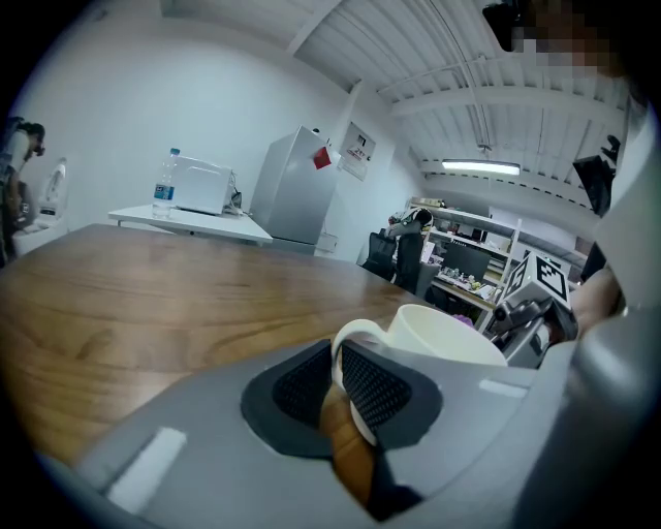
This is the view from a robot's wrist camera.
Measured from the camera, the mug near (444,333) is 11.6 cm away.
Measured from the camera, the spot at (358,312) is 28.9 cm away.
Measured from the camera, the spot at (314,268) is 48.7 cm away.
